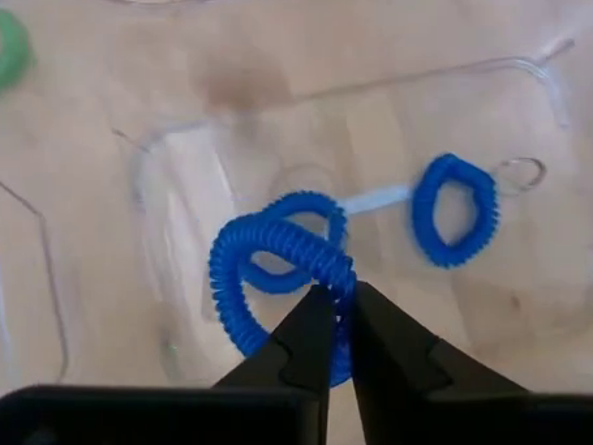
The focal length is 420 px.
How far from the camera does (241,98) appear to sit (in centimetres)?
22.4

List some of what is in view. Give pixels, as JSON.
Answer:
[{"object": "bright blue spring keychain", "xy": [271, 259]}]

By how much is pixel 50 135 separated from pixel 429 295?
0.707 ft

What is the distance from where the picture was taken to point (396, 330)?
0.251ft

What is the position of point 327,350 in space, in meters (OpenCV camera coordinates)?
(0.005, 0.021, 0.069)

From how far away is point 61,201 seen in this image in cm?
21.7

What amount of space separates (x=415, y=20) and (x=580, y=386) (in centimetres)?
21.2

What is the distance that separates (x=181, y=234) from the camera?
217mm

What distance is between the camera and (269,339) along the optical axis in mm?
72

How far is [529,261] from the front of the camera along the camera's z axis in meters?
0.223

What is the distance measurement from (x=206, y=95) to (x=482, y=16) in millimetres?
155

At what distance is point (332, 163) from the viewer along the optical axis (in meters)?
0.222

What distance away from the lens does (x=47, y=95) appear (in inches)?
8.65

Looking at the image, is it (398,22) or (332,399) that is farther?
(398,22)

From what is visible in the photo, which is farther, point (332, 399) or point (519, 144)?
point (519, 144)

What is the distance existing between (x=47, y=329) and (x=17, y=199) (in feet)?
0.229

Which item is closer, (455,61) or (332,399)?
(332,399)

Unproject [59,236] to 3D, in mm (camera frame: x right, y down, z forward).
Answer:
(-124, 8, 215)
